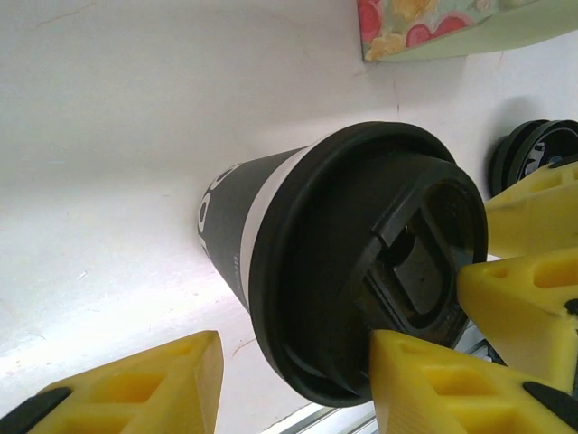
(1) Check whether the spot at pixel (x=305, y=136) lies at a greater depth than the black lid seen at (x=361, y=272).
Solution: Yes.
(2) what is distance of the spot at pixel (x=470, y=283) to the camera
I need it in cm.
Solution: About 10.4cm.
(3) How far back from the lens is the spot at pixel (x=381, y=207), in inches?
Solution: About 3.3in.
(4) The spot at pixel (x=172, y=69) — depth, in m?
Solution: About 0.176m.
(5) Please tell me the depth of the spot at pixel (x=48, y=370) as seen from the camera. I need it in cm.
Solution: About 16.7cm.
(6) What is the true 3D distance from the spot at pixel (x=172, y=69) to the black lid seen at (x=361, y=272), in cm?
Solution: About 14.9cm.
